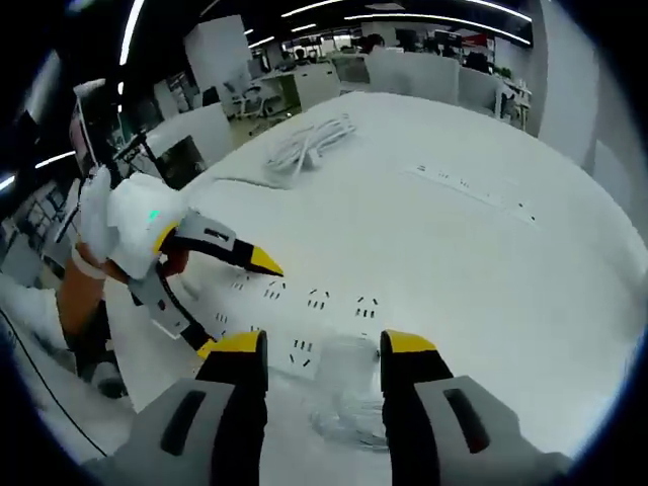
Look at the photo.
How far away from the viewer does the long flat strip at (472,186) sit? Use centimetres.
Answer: Approx. 28.9 cm.
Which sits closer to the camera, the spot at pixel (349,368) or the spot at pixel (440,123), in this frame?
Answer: The spot at pixel (349,368).
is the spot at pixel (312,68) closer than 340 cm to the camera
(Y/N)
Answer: Y.
